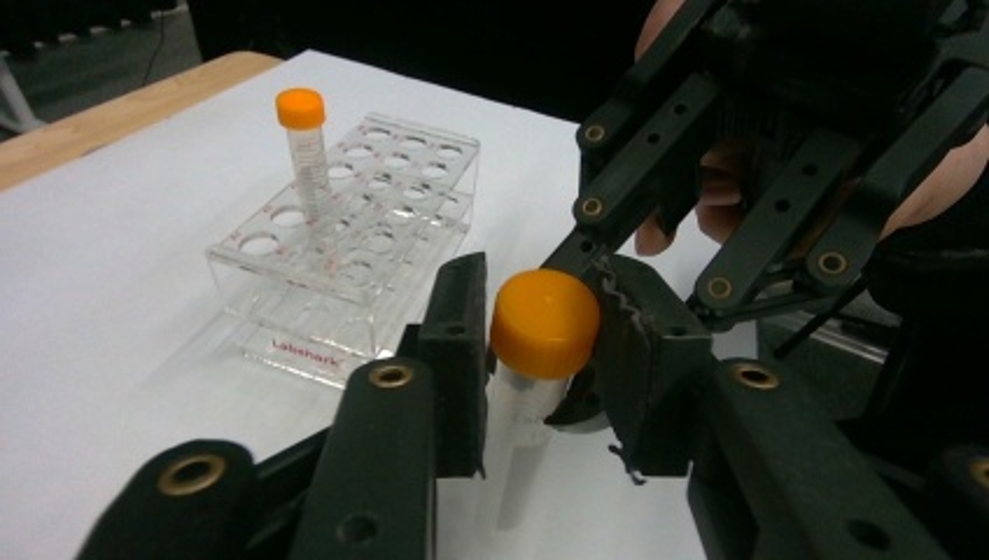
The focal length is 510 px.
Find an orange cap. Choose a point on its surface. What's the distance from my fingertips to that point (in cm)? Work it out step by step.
Where the fingertips would meet: pixel (537, 314), depth ≈ 11.4 cm
Orange cap: pixel (542, 323), depth ≈ 8.9 cm
Ahead = object depth - fingertip depth = 8.9 - 11.4 = -2.5 cm
Right of the fingertips ≈ -0.1 cm
Down from the fingertips ≈ 0.0 cm
Straight-line distance = √(ahead² + right² + down²) = √((-2.5)² + (-0.1)² + 0.0²) = 2.5 cm
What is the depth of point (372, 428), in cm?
6.0
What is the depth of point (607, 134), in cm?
13.7
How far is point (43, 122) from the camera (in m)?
1.443
